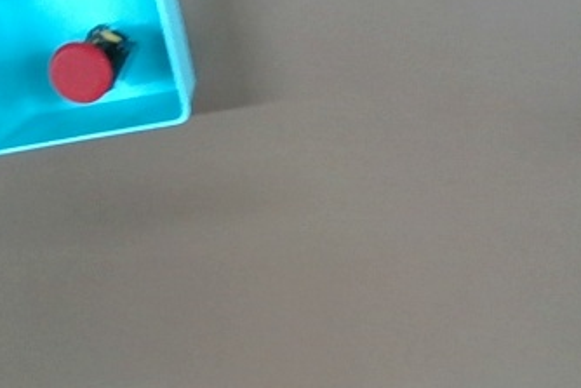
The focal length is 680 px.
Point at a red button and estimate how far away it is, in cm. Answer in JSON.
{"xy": [80, 70], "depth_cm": 41.2}
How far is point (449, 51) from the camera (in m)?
0.47
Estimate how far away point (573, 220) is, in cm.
51.3
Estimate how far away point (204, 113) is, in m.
0.50
